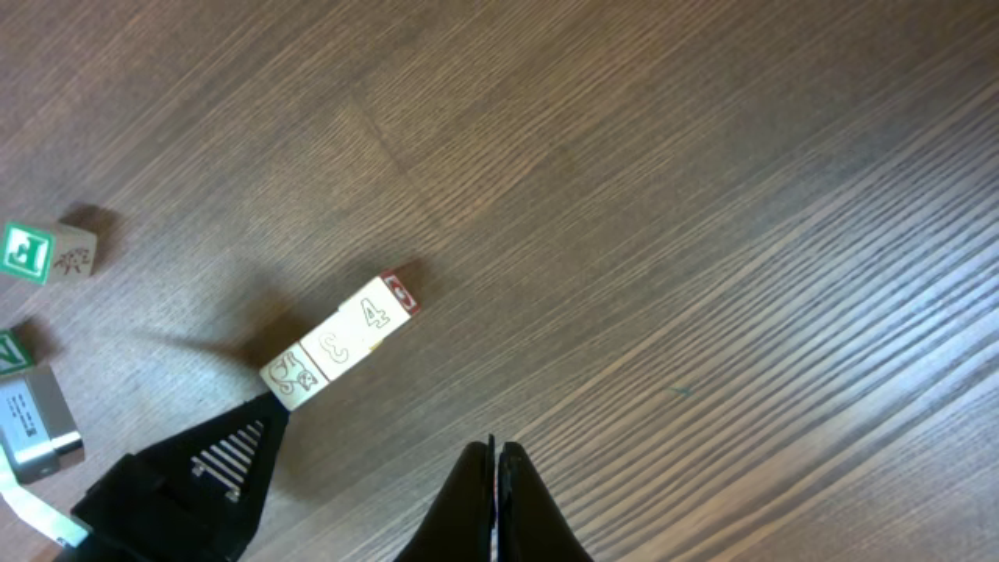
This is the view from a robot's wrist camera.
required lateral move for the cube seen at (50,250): left
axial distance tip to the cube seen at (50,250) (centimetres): 19.3
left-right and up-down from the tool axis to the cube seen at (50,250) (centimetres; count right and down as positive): -25.5, 3.3
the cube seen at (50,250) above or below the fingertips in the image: above
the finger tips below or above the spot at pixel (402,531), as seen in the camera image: above
